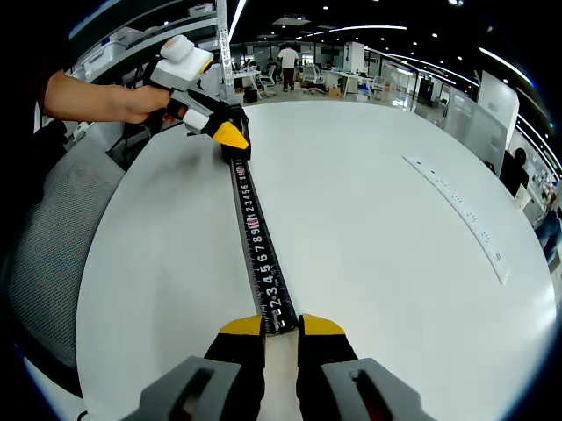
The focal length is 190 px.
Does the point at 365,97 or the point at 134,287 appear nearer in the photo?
the point at 134,287

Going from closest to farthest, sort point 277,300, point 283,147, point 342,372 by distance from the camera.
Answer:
point 342,372
point 277,300
point 283,147

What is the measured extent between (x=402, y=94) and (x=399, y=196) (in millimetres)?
5531

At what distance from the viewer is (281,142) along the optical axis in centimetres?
31.4

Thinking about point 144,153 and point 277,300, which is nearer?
point 277,300

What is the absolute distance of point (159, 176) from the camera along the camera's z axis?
0.887 ft

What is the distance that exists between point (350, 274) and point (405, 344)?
0.085m

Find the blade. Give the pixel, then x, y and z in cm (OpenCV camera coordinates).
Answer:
(256, 238), at (-2.2, 1.2, 15.6)

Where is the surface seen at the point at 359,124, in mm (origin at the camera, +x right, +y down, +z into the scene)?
(197, -257, 398)

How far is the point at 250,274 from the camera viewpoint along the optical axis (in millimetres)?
136

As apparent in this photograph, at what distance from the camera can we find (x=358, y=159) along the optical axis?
278mm

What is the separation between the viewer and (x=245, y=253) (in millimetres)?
167

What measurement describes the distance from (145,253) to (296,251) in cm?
17.1

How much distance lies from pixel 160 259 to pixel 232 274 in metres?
0.087

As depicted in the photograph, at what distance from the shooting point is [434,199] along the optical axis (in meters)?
0.217

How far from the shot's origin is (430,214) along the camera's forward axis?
198 millimetres

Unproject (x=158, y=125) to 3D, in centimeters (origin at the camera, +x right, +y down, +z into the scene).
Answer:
(-72.7, -57.7, 79.7)

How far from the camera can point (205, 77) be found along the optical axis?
807 millimetres
